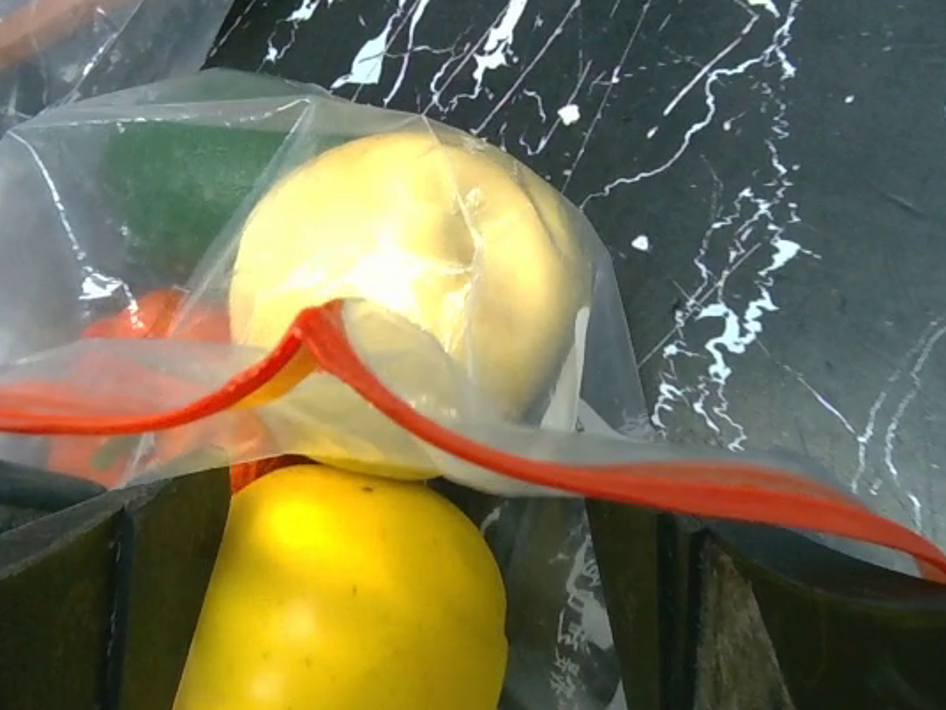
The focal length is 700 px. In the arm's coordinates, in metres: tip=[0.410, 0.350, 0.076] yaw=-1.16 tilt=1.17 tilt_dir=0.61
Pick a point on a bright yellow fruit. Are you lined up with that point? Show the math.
Bright yellow fruit: pixel (346, 668)
Spot straight below the gripper: (406, 457)
Offset right in the image: about -0.002 m
Offset up in the image: about -0.040 m
Image right, in the arm's axes = (cos(yaw), sin(yaw)) = (cos(-1.16), sin(-1.16)) = (0.399, -0.917)
Image up, in the arm's axes = (-sin(yaw), cos(yaw)) = (0.917, 0.399)
Move = offset right * image right + offset up * image up = -0.002 * (0.399, -0.917) + (-0.040) * (0.917, 0.399) = (-0.037, -0.014) m
New position = tip + move = (0.410, 0.350) + (-0.037, -0.014) = (0.373, 0.336) m
Distance to move = sqrt((-0.037)^2 + (-0.014)^2) = 0.040 m
Lined up (within 0.02 m)? 0.040 >= 0.02, so no
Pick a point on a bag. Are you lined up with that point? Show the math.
Bag: pixel (304, 279)
Spot straight below the gripper: (406, 457)
Offset right in the image: about -0.010 m
Offset up in the image: about 0.034 m
Image right, in the arm's axes = (cos(yaw), sin(yaw)) = (cos(-1.16), sin(-1.16)) = (0.399, -0.917)
Image up, in the arm's axes = (-sin(yaw), cos(yaw)) = (0.917, 0.399)
Move = offset right * image right + offset up * image up = -0.010 * (0.399, -0.917) + 0.034 * (0.917, 0.399) = (0.027, 0.023) m
New position = tip + move = (0.410, 0.350) + (0.027, 0.023) = (0.437, 0.373) m
Distance to move = sqrt(0.027^2 + 0.023^2) = 0.035 m
Lined up (within 0.02 m)? 0.035 >= 0.02, so no
